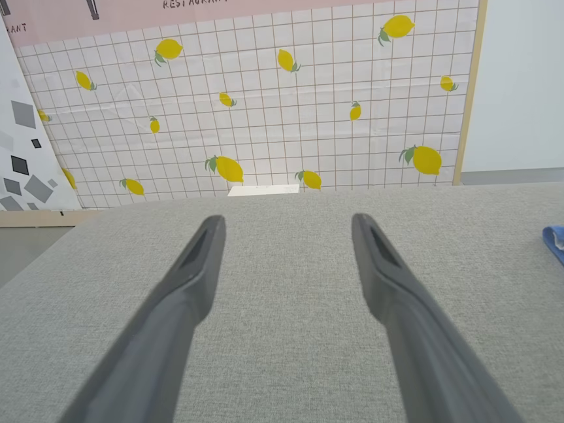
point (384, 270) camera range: 3 in
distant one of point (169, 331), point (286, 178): point (286, 178)
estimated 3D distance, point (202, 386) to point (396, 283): 8 in
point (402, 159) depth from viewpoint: 37 in
